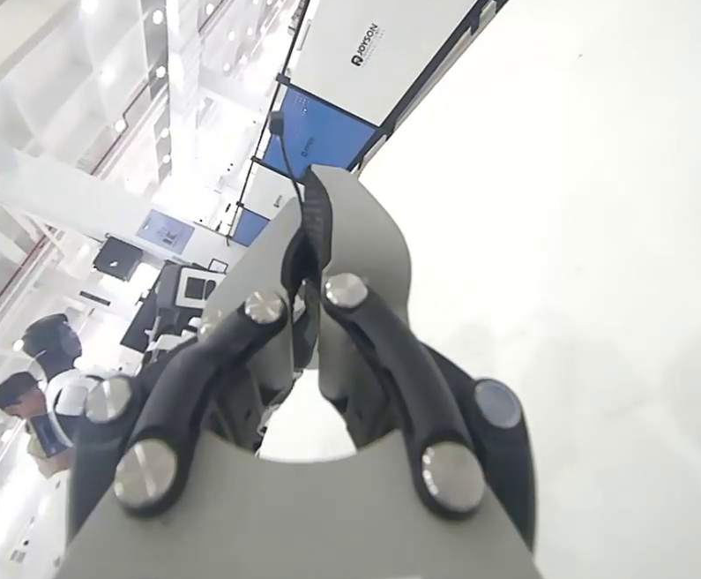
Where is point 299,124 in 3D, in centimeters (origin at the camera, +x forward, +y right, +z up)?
(334.1, -43.1, 150.4)

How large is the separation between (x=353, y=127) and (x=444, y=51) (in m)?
1.004

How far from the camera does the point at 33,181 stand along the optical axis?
15.391 ft

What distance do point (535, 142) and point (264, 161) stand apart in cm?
392.5

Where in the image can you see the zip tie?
(283, 146)

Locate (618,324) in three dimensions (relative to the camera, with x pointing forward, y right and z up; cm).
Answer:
(19.9, 12.1, -1.2)

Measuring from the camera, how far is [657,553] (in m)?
0.163

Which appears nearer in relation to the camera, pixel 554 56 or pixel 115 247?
pixel 554 56

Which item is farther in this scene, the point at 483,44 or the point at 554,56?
the point at 483,44

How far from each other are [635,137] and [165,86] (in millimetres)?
9499

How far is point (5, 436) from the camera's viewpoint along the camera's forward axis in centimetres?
749.2

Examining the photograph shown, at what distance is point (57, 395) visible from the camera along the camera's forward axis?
1.493 metres

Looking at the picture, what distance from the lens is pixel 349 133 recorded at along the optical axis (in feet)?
10.918

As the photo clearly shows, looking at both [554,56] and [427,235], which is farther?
[427,235]

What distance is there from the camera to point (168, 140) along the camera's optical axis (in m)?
8.044

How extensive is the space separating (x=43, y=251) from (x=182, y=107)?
3951 millimetres

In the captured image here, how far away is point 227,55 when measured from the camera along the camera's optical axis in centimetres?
744.9

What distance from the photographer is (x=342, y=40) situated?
8.206 feet
